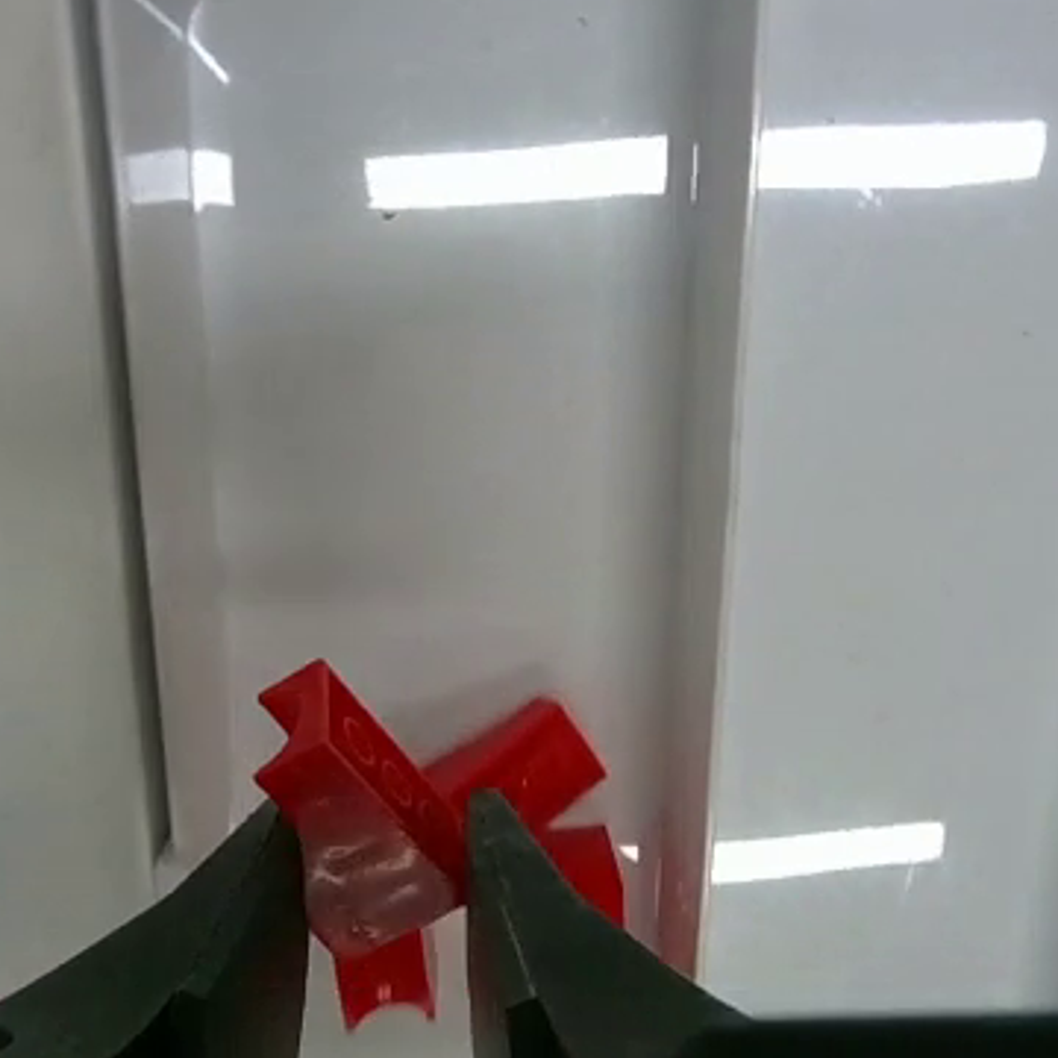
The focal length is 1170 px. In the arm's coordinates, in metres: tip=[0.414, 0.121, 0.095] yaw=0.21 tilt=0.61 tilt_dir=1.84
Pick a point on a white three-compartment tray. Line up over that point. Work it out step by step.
White three-compartment tray: at (797, 362)
Going straight down, the gripper lands at: (388, 816)
Error right in the picture: about 0.062 m
Error up in the picture: about 0.055 m
Picture right, in the arm's axes = (cos(yaw), sin(yaw)) = (cos(0.21), sin(0.21)) = (0.978, 0.208)
Picture up, in the arm's axes = (-sin(yaw), cos(yaw)) = (-0.208, 0.978)
Move = error right * picture right + error up * picture up = 0.062 * (0.978, 0.208) + 0.055 * (-0.208, 0.978) = (0.049, 0.067) m
Target = tip + move = (0.414, 0.121) + (0.049, 0.067) = (0.463, 0.188) m
Distance to move = sqrt(0.049^2 + 0.067^2) = 0.083 m
Lined up to begin with (within 0.02 m)? 0.083 >= 0.02, so no
